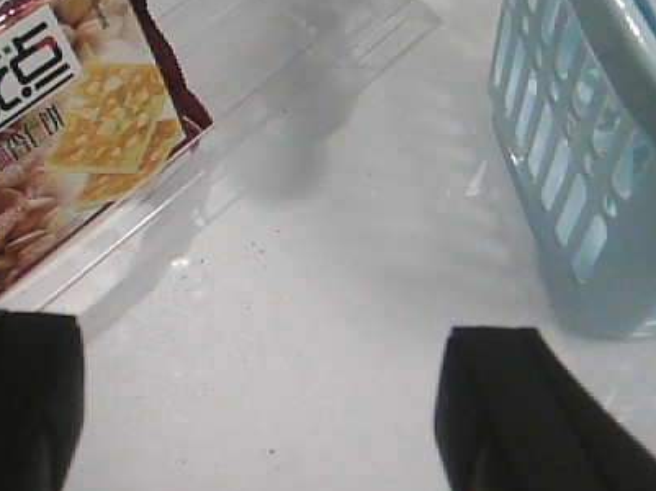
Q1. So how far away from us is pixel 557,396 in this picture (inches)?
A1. 3.9 inches or so.

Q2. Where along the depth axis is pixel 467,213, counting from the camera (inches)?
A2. Roughly 16.5 inches from the viewpoint.

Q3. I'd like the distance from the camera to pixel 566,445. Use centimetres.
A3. It's roughly 9.0 centimetres from the lens.

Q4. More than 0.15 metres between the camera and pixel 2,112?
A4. yes

